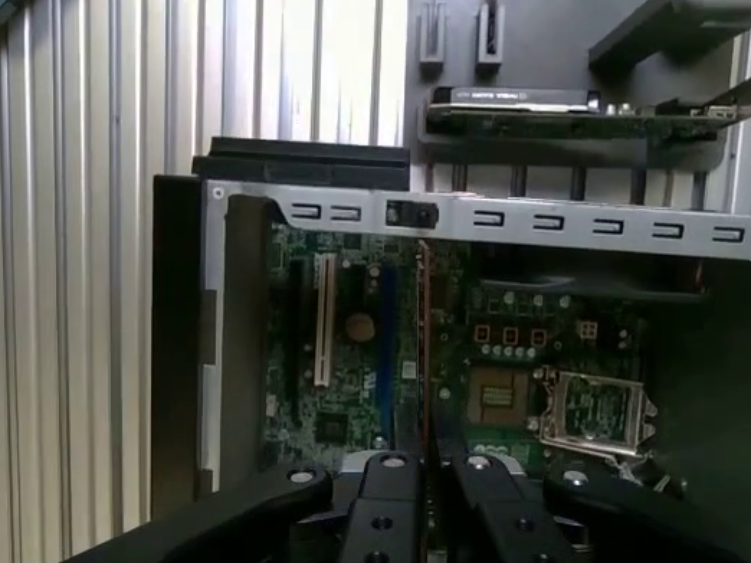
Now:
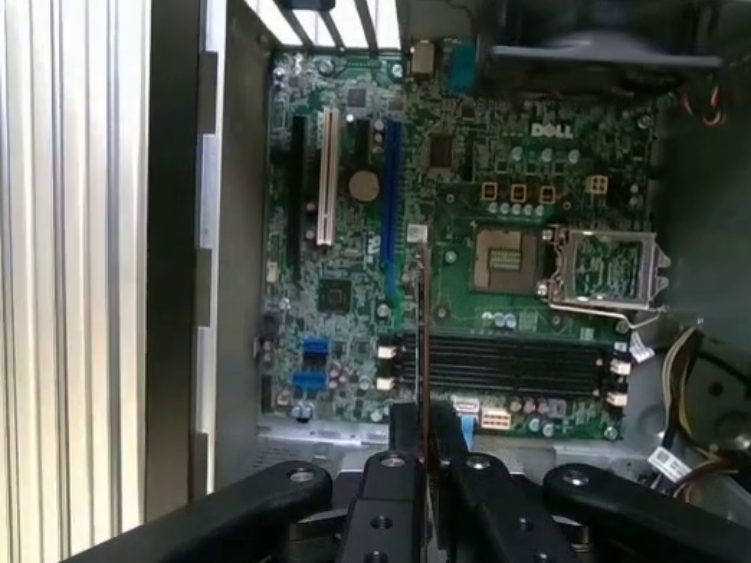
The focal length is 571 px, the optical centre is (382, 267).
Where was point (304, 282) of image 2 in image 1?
[302, 415]
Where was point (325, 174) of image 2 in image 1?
[322, 317]
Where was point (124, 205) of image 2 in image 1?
[126, 333]
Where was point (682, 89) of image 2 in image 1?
hidden
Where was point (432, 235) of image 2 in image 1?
[426, 372]
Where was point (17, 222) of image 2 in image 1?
[23, 347]
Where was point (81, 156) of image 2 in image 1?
[84, 286]
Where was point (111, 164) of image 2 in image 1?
[114, 295]
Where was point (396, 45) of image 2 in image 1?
hidden
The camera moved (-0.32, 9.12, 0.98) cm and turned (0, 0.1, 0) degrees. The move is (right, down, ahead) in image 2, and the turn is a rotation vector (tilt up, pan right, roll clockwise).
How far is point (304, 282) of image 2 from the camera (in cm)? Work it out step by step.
Same point in image 1: (302, 415)
Lens distortion: small
With the camera's turn undone = (302, 415) rotated by (0, -0.1, 0) degrees = (301, 415)
Disparity in y = 415 − 282 = 133 px
Pixels from centre = 415 − 267 = 148 px
Depth = (focal length × move down − pixels from centre × move ahead) ÷ disparity = (571 × 9.12 − 148 × 0.98) ÷ 133 = (5207.52 − 145.04) ÷ 133 = 5062.48 ÷ 133 = 38.1 cm
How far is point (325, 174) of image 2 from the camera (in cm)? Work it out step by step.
Same point in image 1: (322, 317)
Lens distortion: small
With the camera's turn undone = (322, 317) rotated by (0, -0.1, 0) degrees = (321, 317)
Disparity in y = 317 − 174 = 143 px
Pixels from centre = 317 − 267 = 50 px
Depth = (focal length × move down − pixels from centre × move ahead) ÷ disparity = (571 × 9.12 − 50 × 0.98) ÷ 143 = (5207.52 − 49) ÷ 143 = 5158.52 ÷ 143 = 36.1 cm
